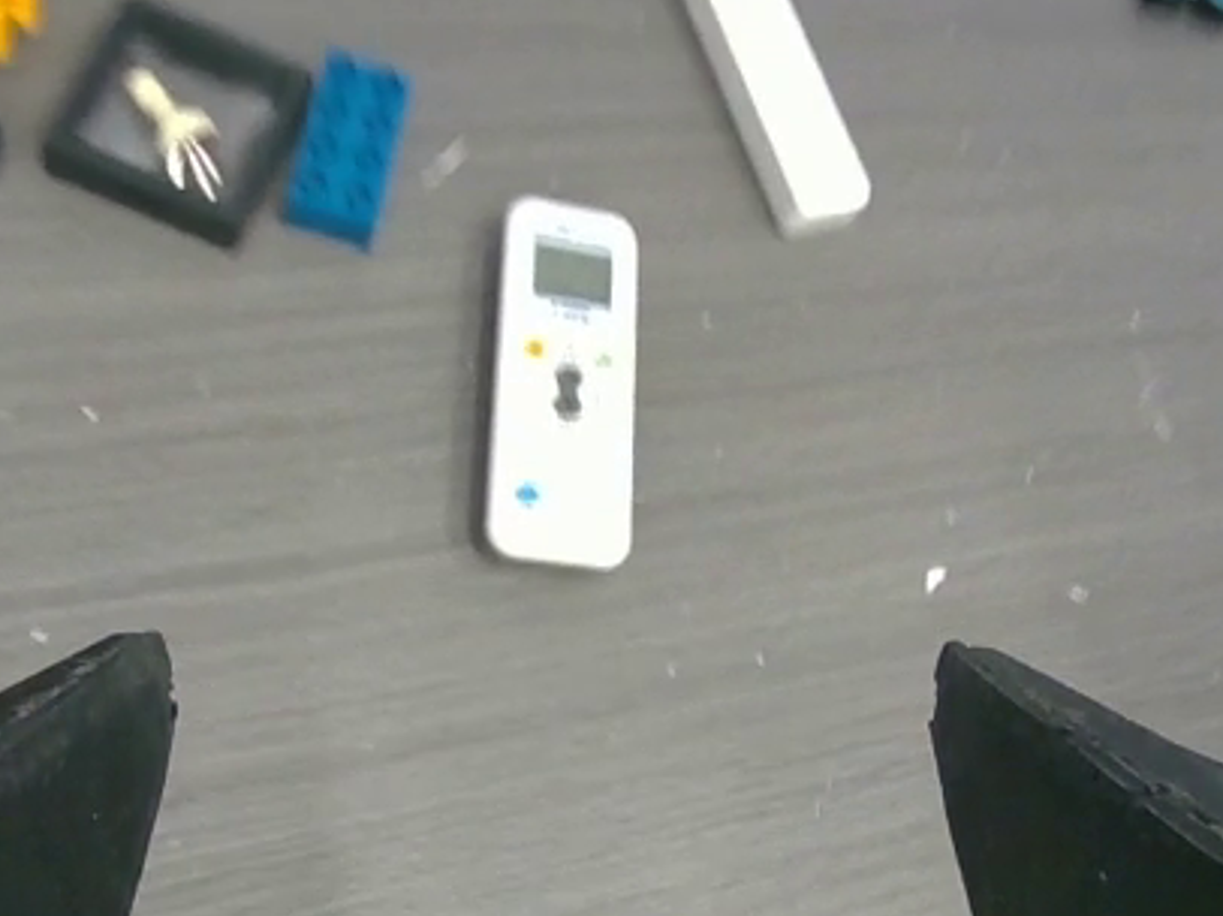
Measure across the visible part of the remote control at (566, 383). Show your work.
Actual span ≈ 5.0 cm
Edges: (492, 379), (633, 388)
Span in the image = √((633 − 492)² + (388 − 379)²) = 141 px
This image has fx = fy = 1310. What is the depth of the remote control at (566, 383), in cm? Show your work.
Depth = focal length × actual span / span in the image = 1310 × 5.0 / 141 = 46.5 cm
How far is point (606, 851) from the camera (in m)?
0.43
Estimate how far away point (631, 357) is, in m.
0.46
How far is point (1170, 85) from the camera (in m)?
0.62
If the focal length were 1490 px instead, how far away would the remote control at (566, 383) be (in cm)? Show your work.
Depth = focal length × actual span / span in the image = 1490 × 5.0 / 141 = 52.8 cm
